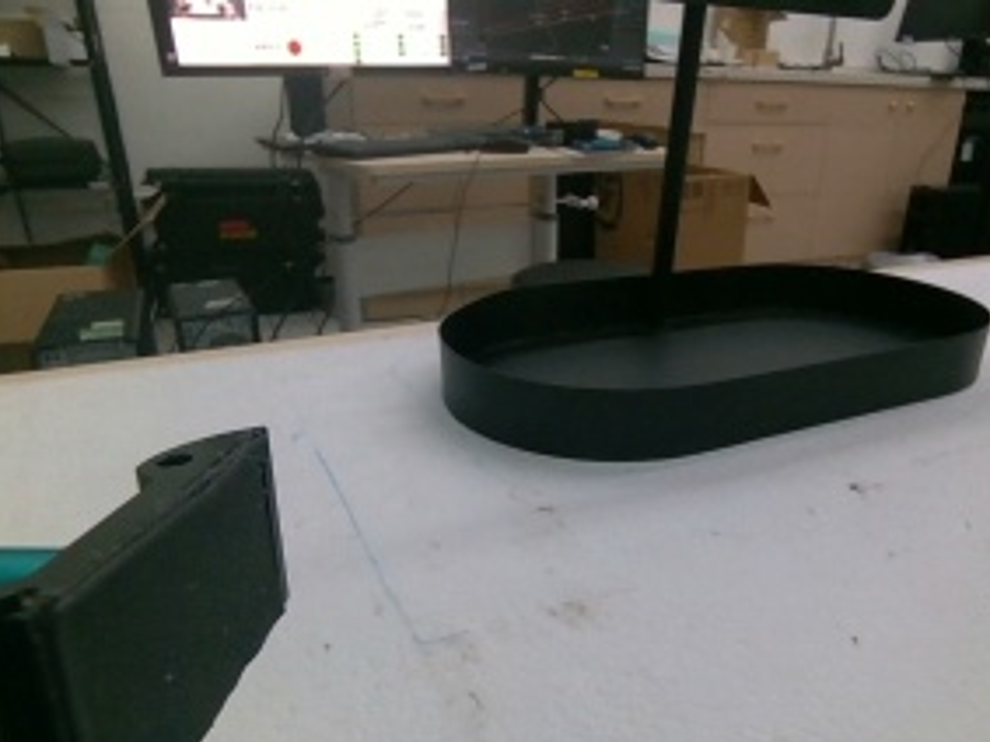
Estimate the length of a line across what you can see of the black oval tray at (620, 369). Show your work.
Real size ≈ 25.7 cm
Edge pixels: (442, 385), (986, 337)
Size in the image = √((986 - 442)² + (385 - 337)²) = 546 px
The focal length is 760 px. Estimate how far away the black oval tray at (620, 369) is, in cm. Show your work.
Distance from the camera = focal length × real size / size in the image = 760 × 25.7 / 546 = 35.8 cm
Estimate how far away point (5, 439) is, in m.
0.30
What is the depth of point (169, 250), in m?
2.51
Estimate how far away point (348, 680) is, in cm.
18.6
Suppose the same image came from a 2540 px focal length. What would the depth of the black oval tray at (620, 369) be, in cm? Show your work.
Distance from the camera = focal length × real size / size in the image = 2540 × 25.7 / 546 = 119.6 cm
